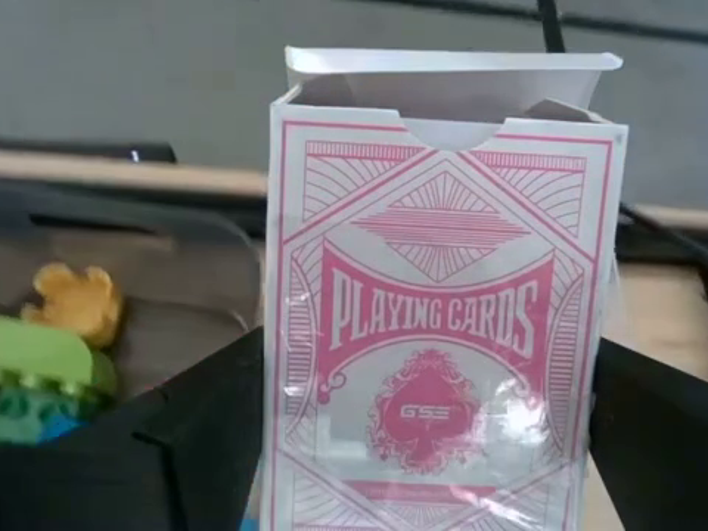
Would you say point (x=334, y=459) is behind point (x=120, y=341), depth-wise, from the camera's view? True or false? False.
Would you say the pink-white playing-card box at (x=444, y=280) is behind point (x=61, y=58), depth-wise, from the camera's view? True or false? False.
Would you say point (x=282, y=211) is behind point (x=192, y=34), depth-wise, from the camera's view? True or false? False.
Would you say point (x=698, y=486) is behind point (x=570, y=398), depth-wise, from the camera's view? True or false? False.
